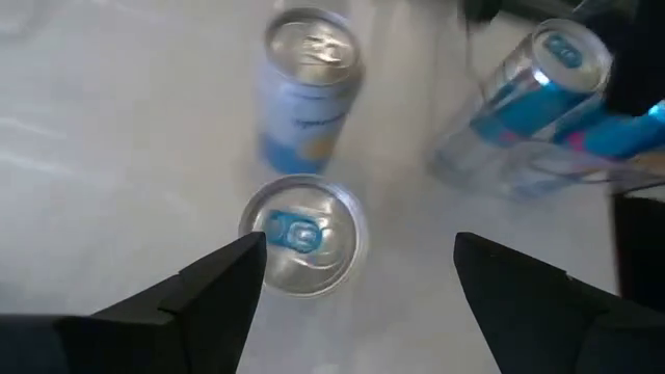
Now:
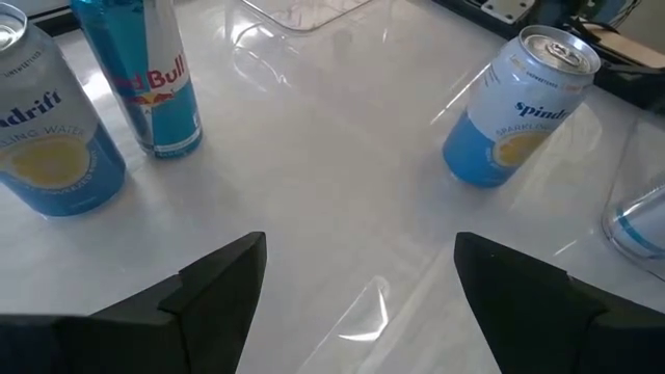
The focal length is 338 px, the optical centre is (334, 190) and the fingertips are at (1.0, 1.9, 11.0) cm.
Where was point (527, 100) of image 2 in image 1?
[302, 116]
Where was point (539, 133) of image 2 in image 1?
[331, 132]
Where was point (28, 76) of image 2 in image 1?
out of view
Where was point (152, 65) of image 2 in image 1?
out of view
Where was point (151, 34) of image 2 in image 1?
out of view
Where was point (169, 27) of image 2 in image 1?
out of view
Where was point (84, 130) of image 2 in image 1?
out of view
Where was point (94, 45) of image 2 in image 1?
out of view
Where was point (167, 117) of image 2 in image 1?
out of view
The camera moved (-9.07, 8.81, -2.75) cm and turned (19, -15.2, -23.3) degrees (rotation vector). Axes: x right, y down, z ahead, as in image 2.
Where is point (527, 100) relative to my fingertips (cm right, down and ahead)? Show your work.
Same point in image 1: (302, 116)
Lens distortion: small
With the camera's turn undone = (302, 116) rotated by (-19, 15.2, 23.3) degrees = (400, 238)
Shift in y = 238 - 100 = 138 px
Pixels from centre = 238 - 190 = 48 px
Depth = (focal length · move down - pixels from centre · move ahead) / shift = (338 · 8.81 - 48 · (-2.75)) / 138 = (2977.78 - (-132)) / 138 = 3109.78 / 138 = 22.5 cm
Right of the camera ≈ 13.0 cm
Down from the camera ≈ -6.1 cm
From the fingertips = (right, down, depth) - fingertips = (13.0, -6.1, 22.5) - (1.0, 1.9, 11.0) = (12.0, -8.0, 11.5) cm
Between the fingers? no
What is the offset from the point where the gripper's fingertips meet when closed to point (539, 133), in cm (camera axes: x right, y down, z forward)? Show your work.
Same point in image 1: (331, 132)
Lens distortion: small
With the camera's turn undone = (331, 132) rotated by (-19, 15.2, 23.3) degrees = (422, 265)
Shift in y = 265 - 133 = 132 px
Pixels from centre = 265 - 190 = 75 px
Depth = (focal length · move down - pixels from centre · move ahead) / shift = (338 · 8.81 - 75 · (-2.75)) / 132 = (2977.78 - (-206.25)) / 132 = 3184.03 / 132 = 24.1 cm
Right of the camera ≈ 14.8 cm
Down from the camera ≈ -4.1 cm
From the fingertips = (right, down, depth) - fingertips = (14.8, -4.1, 24.1) - (1.0, 1.9, 11.0) = (13.8, -6.0, 13.1) cm
Between the fingers? no
